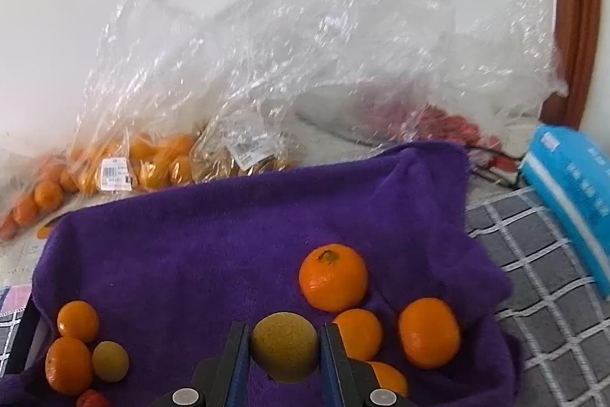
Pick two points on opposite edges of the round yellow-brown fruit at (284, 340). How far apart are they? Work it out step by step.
Actual size ≈ 2.5 cm
Edge pixels: (284, 312), (284, 383)
Apparent size = 383 - 312 = 71 px
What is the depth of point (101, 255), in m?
0.28
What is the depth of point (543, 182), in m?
0.23
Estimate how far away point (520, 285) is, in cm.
20.5
